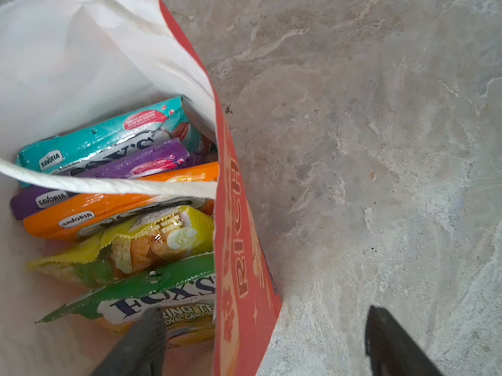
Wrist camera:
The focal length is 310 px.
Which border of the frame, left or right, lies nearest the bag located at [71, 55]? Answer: Left.
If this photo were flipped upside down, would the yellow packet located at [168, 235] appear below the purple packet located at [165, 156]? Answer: No.
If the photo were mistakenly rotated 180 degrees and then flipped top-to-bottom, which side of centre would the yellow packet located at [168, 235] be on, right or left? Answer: Right.
